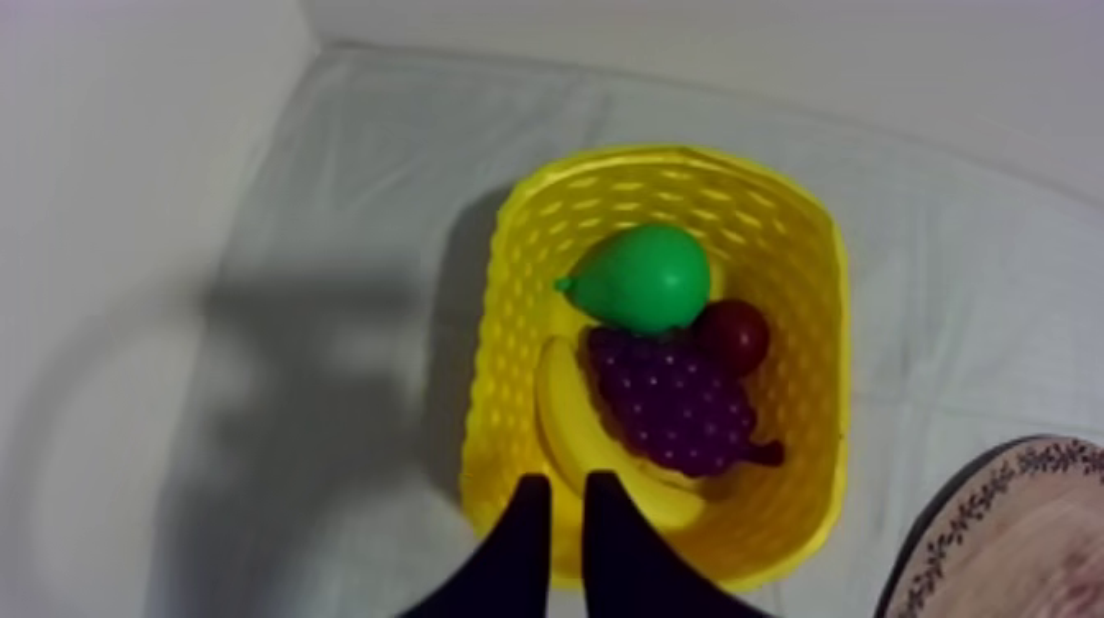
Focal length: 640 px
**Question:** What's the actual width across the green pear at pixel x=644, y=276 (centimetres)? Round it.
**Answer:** Maybe 8 cm.

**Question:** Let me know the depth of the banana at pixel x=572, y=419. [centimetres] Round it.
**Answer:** I'd say 38 cm.

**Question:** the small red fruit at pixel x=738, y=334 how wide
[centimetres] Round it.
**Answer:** Something like 5 cm.

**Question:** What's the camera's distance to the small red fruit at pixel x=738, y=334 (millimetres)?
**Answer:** 373 mm.

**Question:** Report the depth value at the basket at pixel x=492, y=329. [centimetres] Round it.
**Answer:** Roughly 33 cm from the viewpoint.

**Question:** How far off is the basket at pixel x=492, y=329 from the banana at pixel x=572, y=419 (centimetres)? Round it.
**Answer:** It's about 9 cm.

